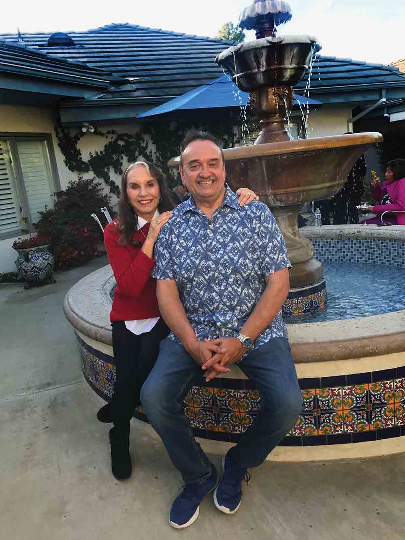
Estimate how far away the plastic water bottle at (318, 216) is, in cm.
629.9
